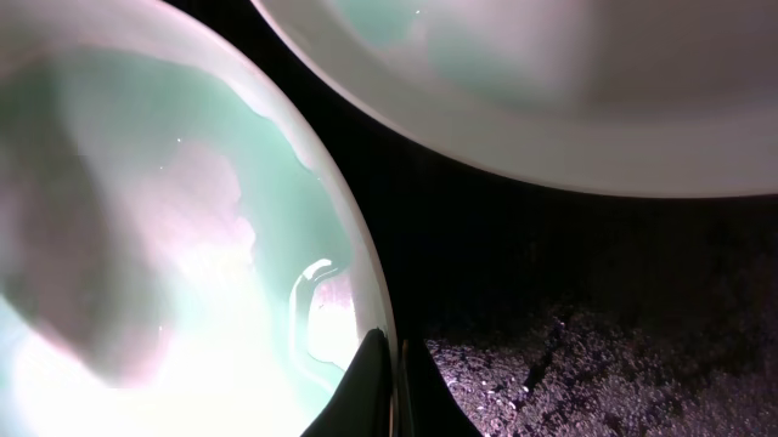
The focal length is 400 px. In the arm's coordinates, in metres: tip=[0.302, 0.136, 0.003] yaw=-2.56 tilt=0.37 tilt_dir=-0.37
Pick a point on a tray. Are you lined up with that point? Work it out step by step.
Tray: at (584, 152)
Spot straight below the gripper: (388, 354)
Offset right in the picture ≈ 0.042 m
Offset up in the picture ≈ 0.050 m
Picture right, in the arm's axes = (cos(yaw), sin(yaw)) = (cos(-2.56), sin(-2.56)) = (-0.836, -0.549)
Picture up, in the arm's axes = (-sin(yaw), cos(yaw)) = (0.549, -0.836)
Move = offset right × picture right + offset up × picture up = 0.042 × (-0.836, -0.549) + 0.050 × (0.549, -0.836) = (-0.008, -0.065) m
Target = tip + move = (0.302, 0.136) + (-0.008, -0.065) = (0.294, 0.071) m
Length of the move = √((-0.008)² + (-0.065)²) = 0.065 m
Lined up (within 0.02 m)? 0.065 ≥ 0.02, so no
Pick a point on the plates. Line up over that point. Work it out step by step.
Plates: at (145, 219)
Spot straight below the gripper: (388, 354)
Offset right in the picture ≈ -0.073 m
Offset up in the picture ≈ 0.031 m
Picture right, in the arm's axes = (cos(yaw), sin(yaw)) = (cos(-2.56), sin(-2.56)) = (-0.836, -0.549)
Picture up, in the arm's axes = (-sin(yaw), cos(yaw)) = (0.549, -0.836)
Move = offset right × picture right + offset up × picture up = -0.073 × (-0.836, -0.549) + 0.031 × (0.549, -0.836) = (0.078, 0.014) m
Target = tip + move = (0.302, 0.136) + (0.078, 0.014) = (0.380, 0.150) m
Length of the move = √(0.078² + 0.014²) = 0.079 m
Already lined up (within 0.02 m)? 0.079 ≥ 0.02, so no
